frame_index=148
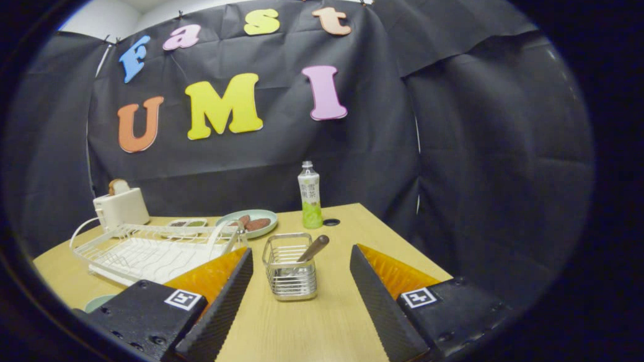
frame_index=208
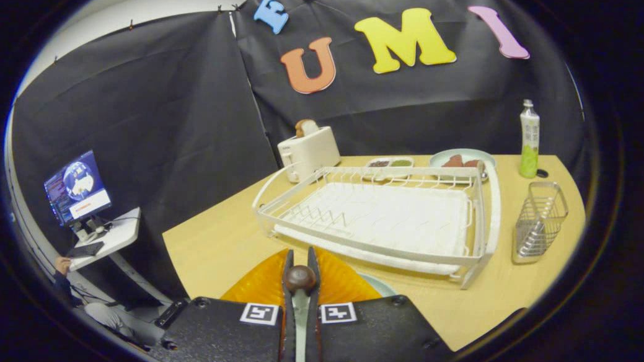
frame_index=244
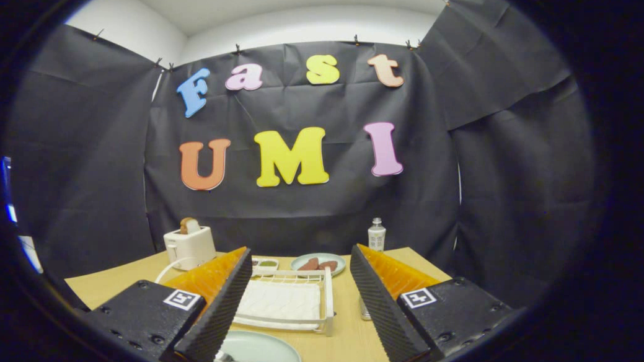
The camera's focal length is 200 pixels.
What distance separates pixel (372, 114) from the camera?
About 961 millimetres
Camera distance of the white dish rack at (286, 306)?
About 379 millimetres
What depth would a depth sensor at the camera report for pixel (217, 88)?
About 949 millimetres
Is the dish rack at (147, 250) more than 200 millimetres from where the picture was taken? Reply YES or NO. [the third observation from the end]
YES
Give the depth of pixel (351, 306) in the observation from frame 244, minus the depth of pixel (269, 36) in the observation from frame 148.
-308 millimetres
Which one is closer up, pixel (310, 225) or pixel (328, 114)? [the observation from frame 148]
Pixel (310, 225)
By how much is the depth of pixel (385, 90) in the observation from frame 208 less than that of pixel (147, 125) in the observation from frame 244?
165 millimetres
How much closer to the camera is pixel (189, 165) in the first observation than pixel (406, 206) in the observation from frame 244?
217 millimetres
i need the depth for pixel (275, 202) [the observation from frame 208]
About 429 millimetres
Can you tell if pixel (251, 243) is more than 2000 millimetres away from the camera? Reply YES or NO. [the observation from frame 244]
NO
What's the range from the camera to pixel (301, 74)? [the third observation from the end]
About 754 millimetres
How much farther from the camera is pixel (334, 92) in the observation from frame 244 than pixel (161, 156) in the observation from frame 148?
280 millimetres
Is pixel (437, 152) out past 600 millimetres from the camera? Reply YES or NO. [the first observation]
YES
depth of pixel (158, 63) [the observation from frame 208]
About 563 millimetres
